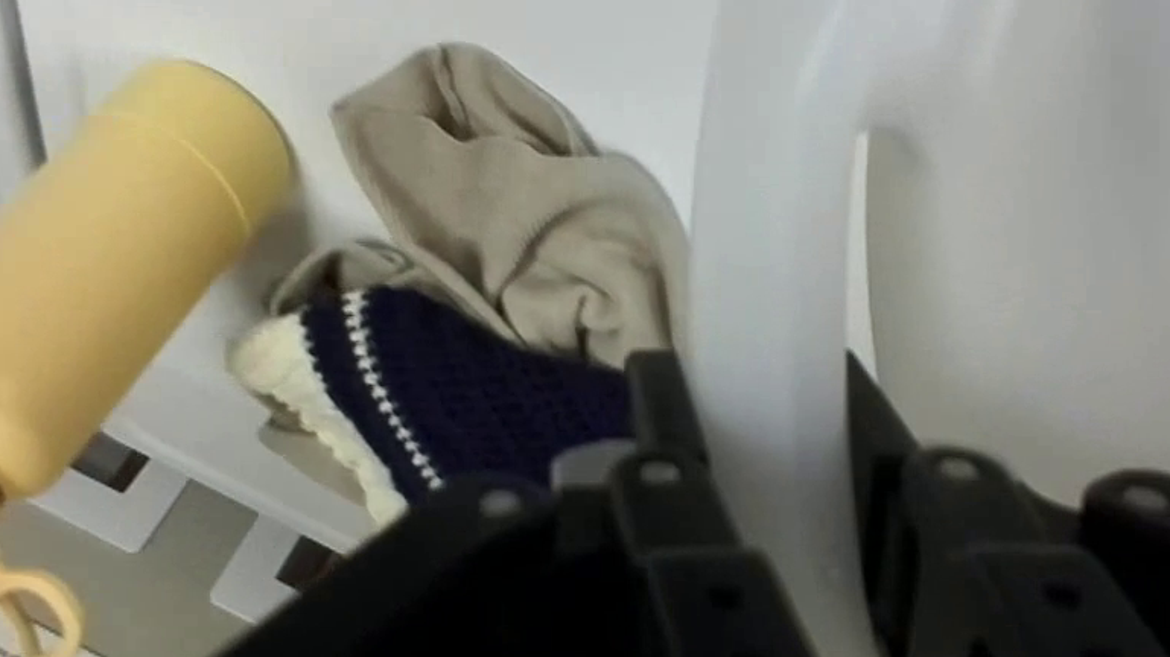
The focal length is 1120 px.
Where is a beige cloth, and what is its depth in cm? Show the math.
Position in the image: (530, 219)
Edges: (475, 317), (514, 70)
Span in pixels = √((514 - 475)² + (317 - 70)²) = 250 px
Physical span ≈ 11.1 cm
Depth = focal length × physical span / span in pixels = 1120 × 11.1 / 250 = 49.7 cm
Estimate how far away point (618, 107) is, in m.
0.452
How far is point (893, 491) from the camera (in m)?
0.133
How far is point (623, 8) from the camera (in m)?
0.417
